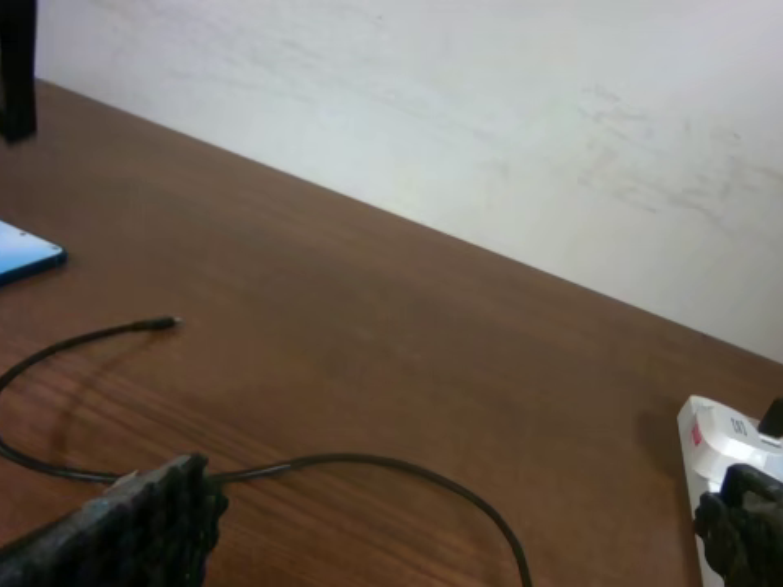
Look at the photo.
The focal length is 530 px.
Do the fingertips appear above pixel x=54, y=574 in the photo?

yes

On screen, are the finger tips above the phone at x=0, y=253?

no

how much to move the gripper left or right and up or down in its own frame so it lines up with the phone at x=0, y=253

32.1 cm to the left, then 5.4 cm down

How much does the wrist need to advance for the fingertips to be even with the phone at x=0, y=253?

26.2 cm

